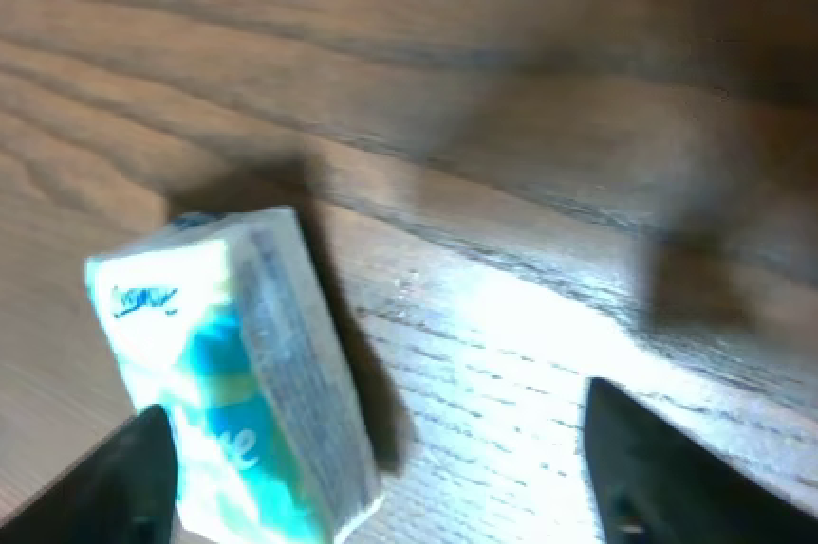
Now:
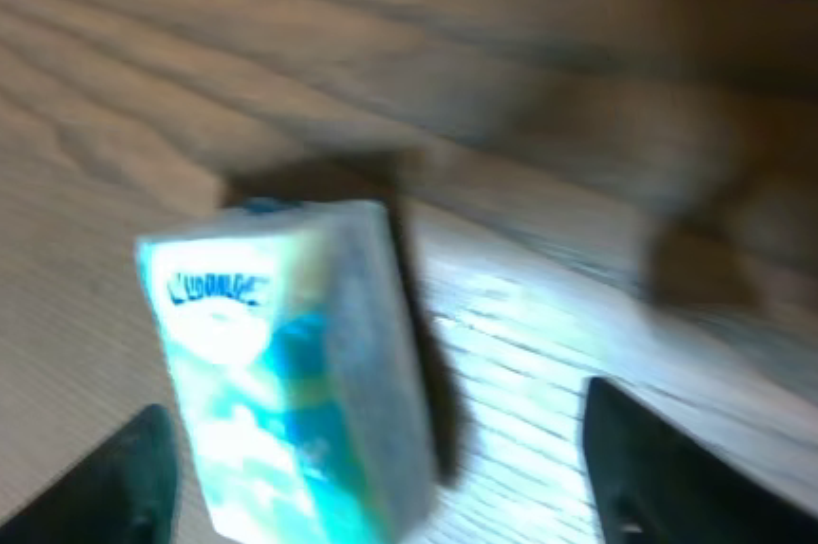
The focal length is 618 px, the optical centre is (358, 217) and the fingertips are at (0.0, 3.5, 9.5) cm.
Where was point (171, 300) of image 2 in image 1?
[112, 313]
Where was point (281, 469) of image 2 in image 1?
[216, 462]
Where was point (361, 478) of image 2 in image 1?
[292, 466]
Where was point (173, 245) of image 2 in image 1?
[111, 262]
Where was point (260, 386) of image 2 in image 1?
[187, 386]
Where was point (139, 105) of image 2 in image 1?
[90, 136]
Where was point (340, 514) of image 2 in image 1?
[273, 501]
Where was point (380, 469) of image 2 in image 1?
[309, 456]
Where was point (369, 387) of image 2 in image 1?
[292, 380]
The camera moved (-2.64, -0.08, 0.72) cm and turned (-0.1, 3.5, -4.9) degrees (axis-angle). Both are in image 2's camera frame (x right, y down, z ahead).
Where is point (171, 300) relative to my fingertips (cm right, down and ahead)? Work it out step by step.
Same point in image 1: (112, 313)
Lens distortion: small
With the camera's turn undone = (112, 313) rotated by (0.1, -3.5, 4.9) degrees = (60, 291)
Shift in x = 60 - 171 = -111 px
Pixels from centre = 60 - 358 = -298 px
Depth = (focal length · move right - pixels from centre · move ahead) / shift = (618 · (-2.64) - (-298) · 0.72) / (-111) = (-1631.52 - (-214.56)) / (-111) = -1416.96 / (-111) = 12.8 cm
Right of the camera = (x - centre x) · depth / focal length = (171 - 358) · 12.8 / 618 = -3.9 cm
Down from the camera = (y - centre y) · depth / focal length = (300 - 217) · 12.8 / 618 = 1.7 cm
From the fingertips = (right, down, depth) - fingertips = (-3.9, 1.7, 12.8) - (0.0, 3.5, 9.5) = (-3.9, -1.8, 3.3) cm
Is that point where the fingertips would close? no
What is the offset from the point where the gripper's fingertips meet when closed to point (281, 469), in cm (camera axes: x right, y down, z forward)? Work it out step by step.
Same point in image 1: (216, 462)
Lens distortion: small
With the camera's turn undone = (216, 462) rotated by (0.1, -3.5, 4.9) degrees = (155, 450)
Shift in x = 155 - 281 = -126 px
Pixels from centre = 155 - 358 = -203 px
Depth = (focal length · move right - pixels from centre · move ahead) / shift = (618 · (-2.64) - (-203) · 0.72) / (-126) = (-1631.52 - (-146.16)) / (-126) = -1485.36 / (-126) = 11.8 cm
Right of the camera = (x - centre x) · depth / focal length = (281 - 358) · 11.8 / 618 = -1.5 cm
Down from the camera = (y - centre y) · depth / focal length = (469 - 217) · 11.8 / 618 = 4.8 cm
From the fingertips = (right, down, depth) - fingertips = (-1.5, 4.8, 11.8) - (0.0, 3.5, 9.5) = (-1.5, 1.3, 2.3) cm
Is that point where the fingertips would close? no
